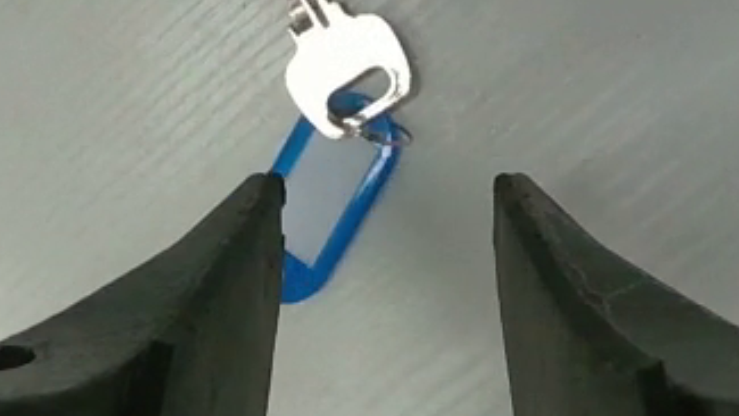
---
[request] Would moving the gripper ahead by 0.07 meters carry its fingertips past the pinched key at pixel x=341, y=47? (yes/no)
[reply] Yes.
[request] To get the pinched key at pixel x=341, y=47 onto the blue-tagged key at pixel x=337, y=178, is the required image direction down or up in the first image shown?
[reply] Down.
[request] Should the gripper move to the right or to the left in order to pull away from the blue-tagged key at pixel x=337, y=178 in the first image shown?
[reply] Right.
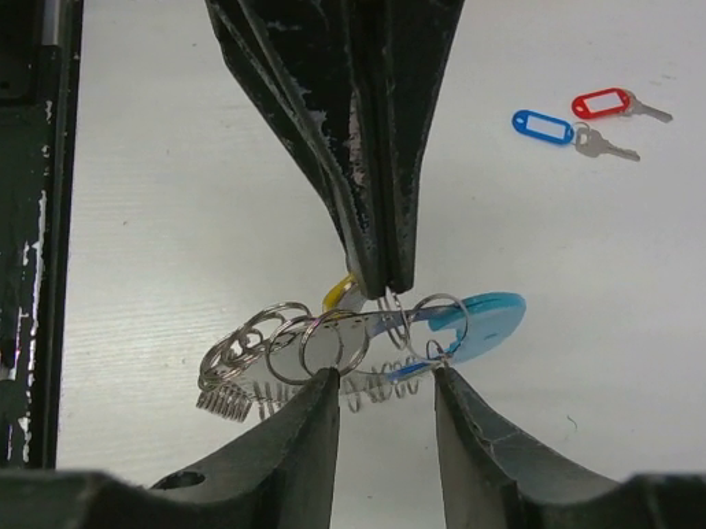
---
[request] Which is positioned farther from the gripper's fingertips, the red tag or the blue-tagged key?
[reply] The red tag.
